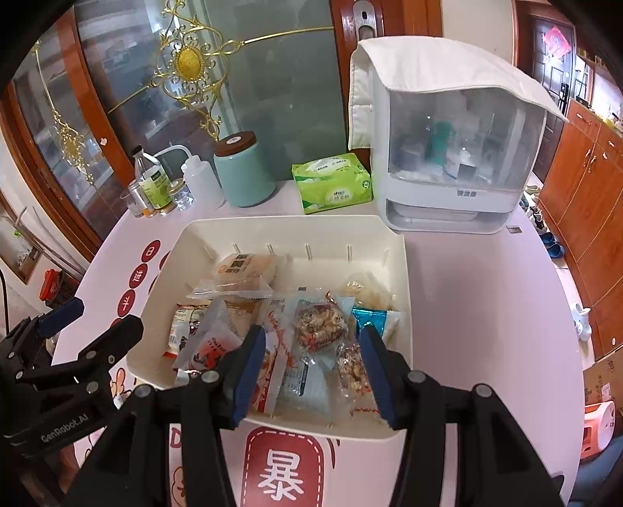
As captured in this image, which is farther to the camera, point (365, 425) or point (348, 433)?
point (365, 425)

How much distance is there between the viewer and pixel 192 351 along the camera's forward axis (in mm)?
203

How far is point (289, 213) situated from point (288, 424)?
35.6 centimetres

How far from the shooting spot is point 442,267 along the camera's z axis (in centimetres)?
32.1

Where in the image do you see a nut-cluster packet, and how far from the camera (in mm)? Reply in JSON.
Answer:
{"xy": [317, 323], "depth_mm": 237}

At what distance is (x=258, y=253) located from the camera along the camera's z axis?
36.6cm

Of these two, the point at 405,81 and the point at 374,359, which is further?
the point at 405,81

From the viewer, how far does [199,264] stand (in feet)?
1.155

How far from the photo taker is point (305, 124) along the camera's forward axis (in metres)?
0.432

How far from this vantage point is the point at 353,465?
19.2cm

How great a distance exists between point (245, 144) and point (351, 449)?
0.482 m

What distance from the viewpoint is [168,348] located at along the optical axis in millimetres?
274

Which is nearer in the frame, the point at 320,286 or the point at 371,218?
the point at 371,218

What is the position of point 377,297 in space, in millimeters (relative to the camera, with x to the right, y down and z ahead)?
(79, 35, 280)

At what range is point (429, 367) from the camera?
244 millimetres

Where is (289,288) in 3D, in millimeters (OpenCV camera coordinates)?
(-33, 28, 337)

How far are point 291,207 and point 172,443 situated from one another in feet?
1.475

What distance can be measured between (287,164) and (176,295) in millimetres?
377
